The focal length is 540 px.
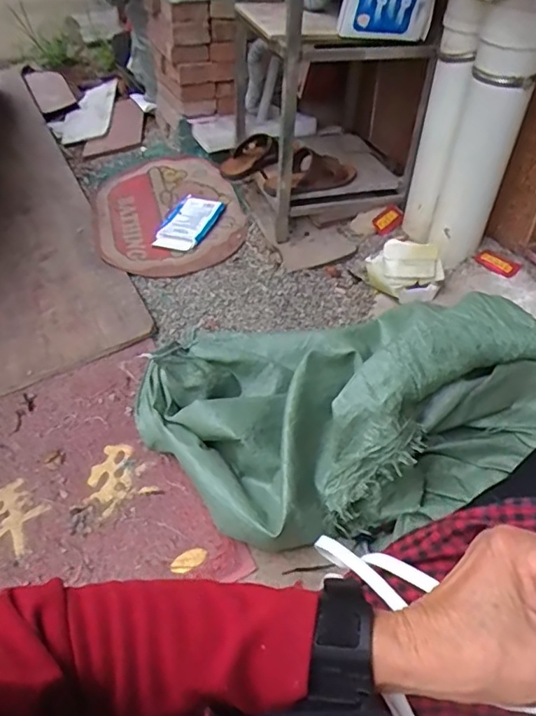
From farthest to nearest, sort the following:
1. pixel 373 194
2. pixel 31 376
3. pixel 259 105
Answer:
pixel 259 105 → pixel 373 194 → pixel 31 376

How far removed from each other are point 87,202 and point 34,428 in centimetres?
78.1

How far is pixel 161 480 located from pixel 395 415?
1.340 feet

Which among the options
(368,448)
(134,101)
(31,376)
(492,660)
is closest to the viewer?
(492,660)

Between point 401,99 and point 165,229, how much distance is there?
30.09 inches

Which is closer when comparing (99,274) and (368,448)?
(368,448)

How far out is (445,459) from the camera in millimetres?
849

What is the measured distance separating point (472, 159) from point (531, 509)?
2.886 feet

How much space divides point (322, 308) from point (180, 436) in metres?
0.478

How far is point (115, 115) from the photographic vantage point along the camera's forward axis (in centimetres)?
188.9

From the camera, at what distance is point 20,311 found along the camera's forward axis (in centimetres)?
114.2

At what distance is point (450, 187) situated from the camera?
1.115 meters

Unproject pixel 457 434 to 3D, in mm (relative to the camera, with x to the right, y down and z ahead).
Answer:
(299, 120, 861)

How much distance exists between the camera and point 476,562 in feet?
0.963

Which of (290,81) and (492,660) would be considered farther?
(290,81)

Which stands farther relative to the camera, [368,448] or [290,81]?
[290,81]

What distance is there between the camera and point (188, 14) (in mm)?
1418

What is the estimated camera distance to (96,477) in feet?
3.054

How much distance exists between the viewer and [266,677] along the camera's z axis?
284 millimetres

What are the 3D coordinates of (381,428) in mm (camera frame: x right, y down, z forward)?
(158, 99, 763)

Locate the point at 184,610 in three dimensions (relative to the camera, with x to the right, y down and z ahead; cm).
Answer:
(-4.8, 14.6, 31.4)

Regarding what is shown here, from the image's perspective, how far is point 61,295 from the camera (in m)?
1.188

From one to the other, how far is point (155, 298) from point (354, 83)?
2.692 feet
